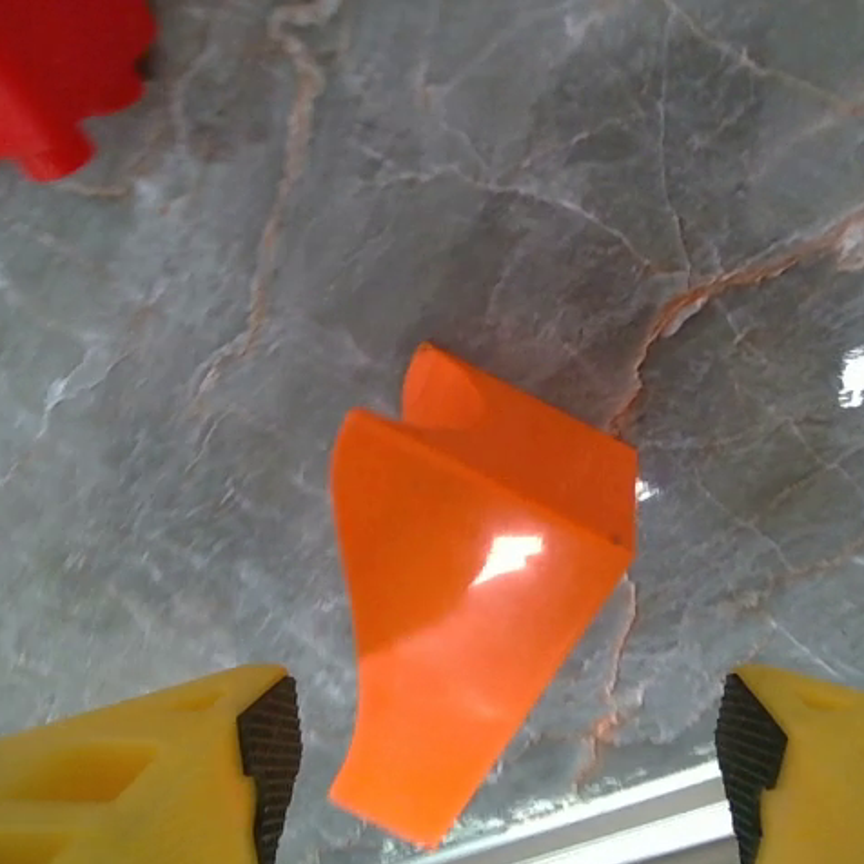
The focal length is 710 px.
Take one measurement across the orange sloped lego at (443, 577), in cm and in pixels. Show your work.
Real span ≈ 7.0 cm
Edges: (332, 800), (534, 398)
Span in pixels = √((534 − 332)² + (800 − 398)²) = 450 px
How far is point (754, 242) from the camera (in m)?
0.10
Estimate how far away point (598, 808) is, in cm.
15.3
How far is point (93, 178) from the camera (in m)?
0.11
